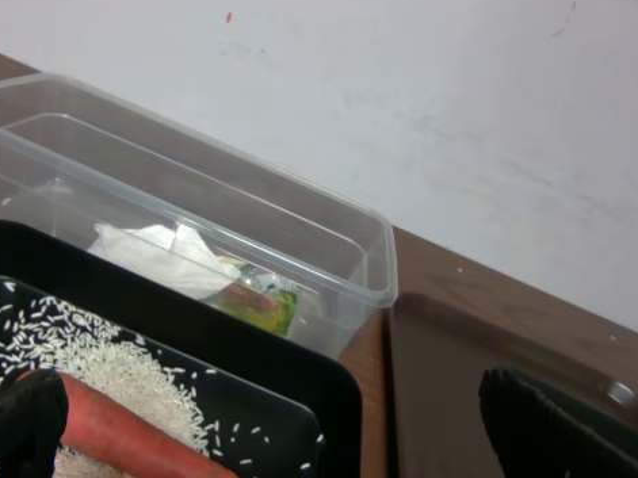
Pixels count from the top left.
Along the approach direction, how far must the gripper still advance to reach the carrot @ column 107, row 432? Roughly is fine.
0.08m

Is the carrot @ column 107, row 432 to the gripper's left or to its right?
left

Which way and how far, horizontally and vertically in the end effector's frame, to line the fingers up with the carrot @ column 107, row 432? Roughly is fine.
0.08m to the left, then 0.11m down

